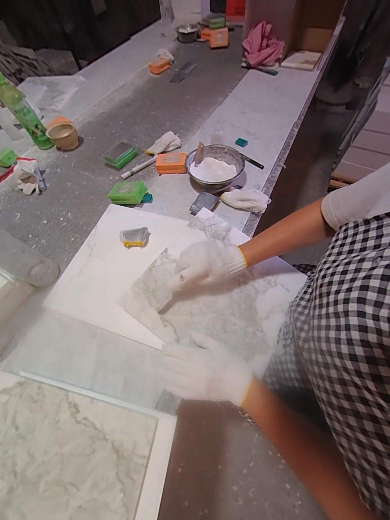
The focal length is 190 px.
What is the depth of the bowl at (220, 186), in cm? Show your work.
Edges: (184, 165), (245, 165)
True span ≈ 17.6 cm
Apparent span = 245 − 184 = 61 px
Distance = focal length × true span ÷ apparent span = 190 × 17.6 ÷ 61 = 54.8 cm
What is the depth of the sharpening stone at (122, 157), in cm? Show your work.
Edges: (107, 165), (132, 145)
True span ≈ 10.8 cm
Apparent span = √((132 − 107)² + (165 − 145)²) = 32 px
Distance = focal length × true span ÷ apparent span = 190 × 10.8 ÷ 32 = 64.1 cm
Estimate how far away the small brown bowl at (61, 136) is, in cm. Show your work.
Edges: (48, 136), (78, 136)
True span ≈ 11.3 cm
Apparent span = 78 − 48 = 30 px
Distance = focal length × true span ÷ apparent span = 190 × 11.3 ÷ 30 = 71.6 cm
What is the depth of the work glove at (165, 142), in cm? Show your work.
Edges: (145, 152), (180, 138)
True span ≈ 13.0 cm
Apparent span = √((180 − 145)² + (152 − 138)²) = 38 px
Distance = focal length × true span ÷ apparent span = 190 × 13.0 ÷ 38 = 65.0 cm
